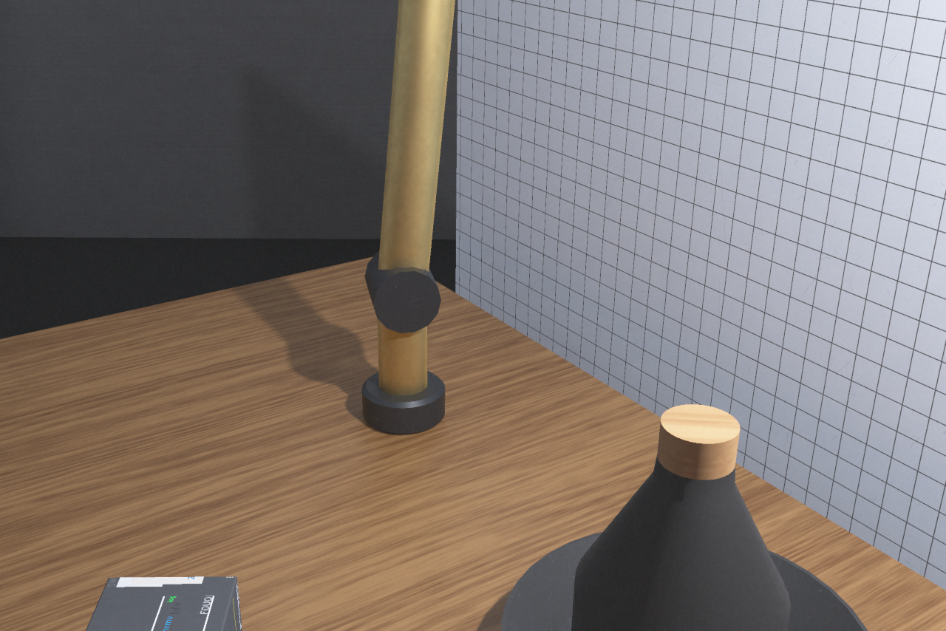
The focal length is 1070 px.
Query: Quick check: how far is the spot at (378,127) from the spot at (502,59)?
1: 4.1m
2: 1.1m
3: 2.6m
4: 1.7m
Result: 3
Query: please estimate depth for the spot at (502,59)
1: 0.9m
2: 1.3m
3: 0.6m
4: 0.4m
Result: 2
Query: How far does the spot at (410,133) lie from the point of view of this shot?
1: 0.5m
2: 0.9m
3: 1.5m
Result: 2
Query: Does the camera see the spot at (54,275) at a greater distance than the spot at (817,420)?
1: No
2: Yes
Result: 2
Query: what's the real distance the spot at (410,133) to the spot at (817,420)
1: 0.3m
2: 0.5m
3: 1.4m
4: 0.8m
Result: 2
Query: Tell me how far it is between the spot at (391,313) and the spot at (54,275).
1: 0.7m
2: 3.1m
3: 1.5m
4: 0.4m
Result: 2
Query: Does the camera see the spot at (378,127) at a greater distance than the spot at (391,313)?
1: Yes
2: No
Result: 1
